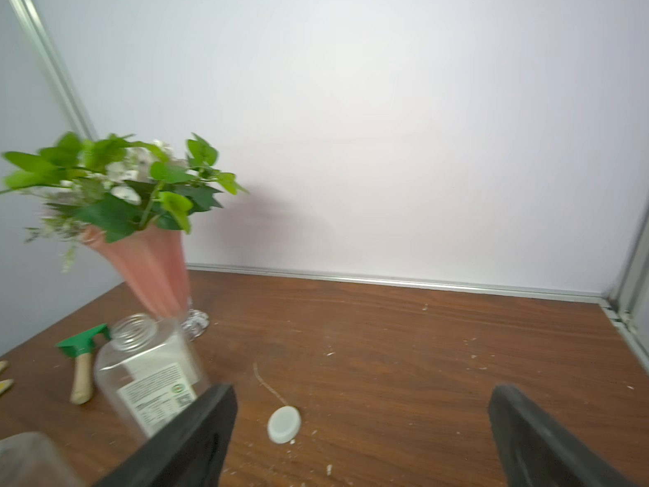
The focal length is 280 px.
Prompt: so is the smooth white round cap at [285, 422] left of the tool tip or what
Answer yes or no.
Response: yes

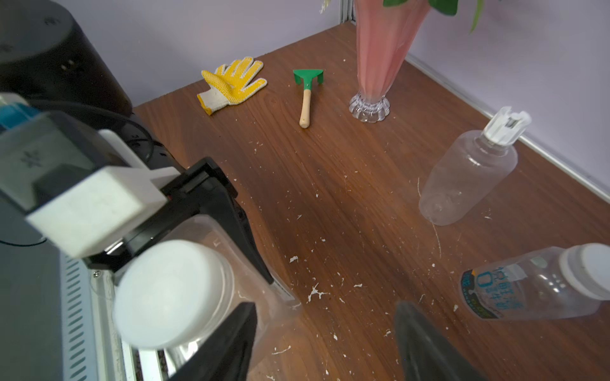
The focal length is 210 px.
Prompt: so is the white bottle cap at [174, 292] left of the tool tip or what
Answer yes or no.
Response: yes

